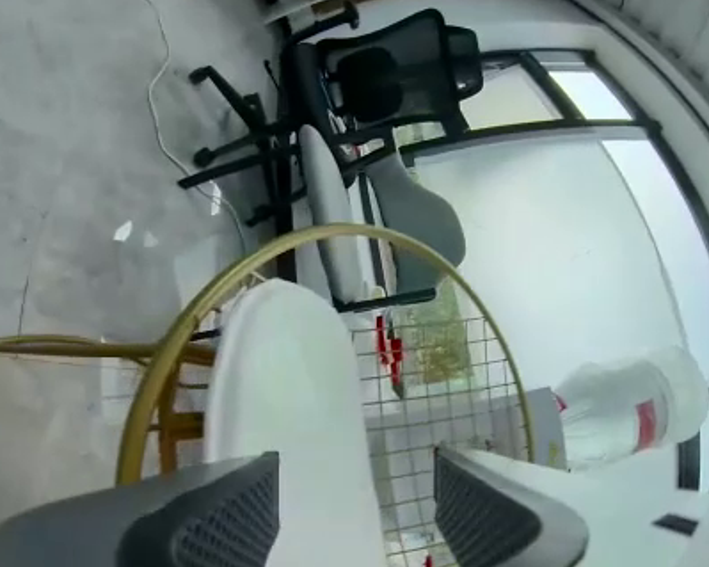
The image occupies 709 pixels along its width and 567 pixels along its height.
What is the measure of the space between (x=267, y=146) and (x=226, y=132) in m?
0.19

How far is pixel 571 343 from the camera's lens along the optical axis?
105.8 centimetres

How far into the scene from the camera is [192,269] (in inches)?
28.01

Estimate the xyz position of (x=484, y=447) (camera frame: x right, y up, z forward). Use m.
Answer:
(0.264, -0.324, 0.450)

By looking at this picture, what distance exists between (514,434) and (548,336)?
2.954 feet

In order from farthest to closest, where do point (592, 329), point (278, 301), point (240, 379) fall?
point (592, 329) → point (278, 301) → point (240, 379)

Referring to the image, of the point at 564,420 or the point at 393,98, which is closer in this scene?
the point at 564,420

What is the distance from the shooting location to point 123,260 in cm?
49.9

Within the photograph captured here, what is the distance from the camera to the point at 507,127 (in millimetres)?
1430

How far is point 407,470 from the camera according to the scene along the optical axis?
465 mm

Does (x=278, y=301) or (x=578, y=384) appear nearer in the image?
(x=278, y=301)

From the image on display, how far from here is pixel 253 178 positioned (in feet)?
3.74

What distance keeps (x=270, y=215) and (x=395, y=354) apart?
2.596ft

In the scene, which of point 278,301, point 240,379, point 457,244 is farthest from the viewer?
point 457,244

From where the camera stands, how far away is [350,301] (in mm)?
597

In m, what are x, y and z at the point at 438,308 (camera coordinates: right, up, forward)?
(0.420, -0.120, 1.318)

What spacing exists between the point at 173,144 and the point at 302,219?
678mm

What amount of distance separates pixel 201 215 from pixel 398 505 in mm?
956

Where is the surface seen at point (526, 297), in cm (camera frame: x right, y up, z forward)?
(84.7, -5.2, 119.5)

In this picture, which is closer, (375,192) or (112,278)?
(112,278)

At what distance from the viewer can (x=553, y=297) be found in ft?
3.79

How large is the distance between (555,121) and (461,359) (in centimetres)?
159.7

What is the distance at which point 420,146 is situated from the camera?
1.52 metres
